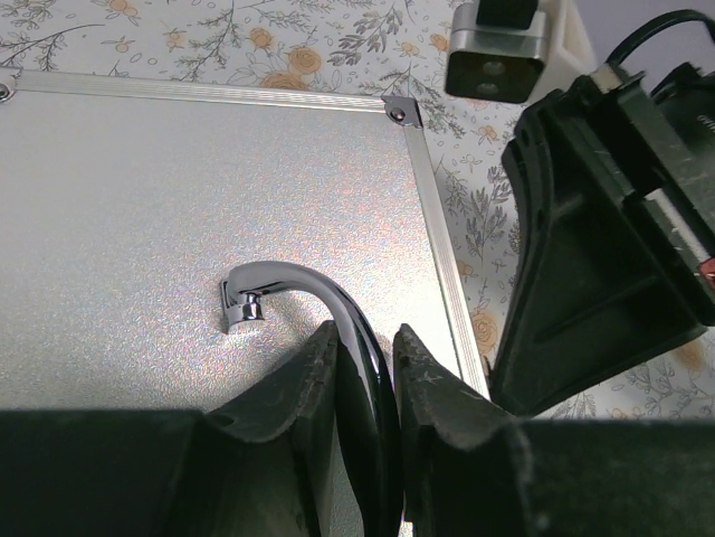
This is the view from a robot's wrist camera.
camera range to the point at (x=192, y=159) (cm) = 17
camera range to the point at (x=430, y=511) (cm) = 8
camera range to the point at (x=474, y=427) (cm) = 7
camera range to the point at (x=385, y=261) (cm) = 17
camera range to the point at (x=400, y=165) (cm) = 19
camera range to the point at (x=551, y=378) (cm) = 18
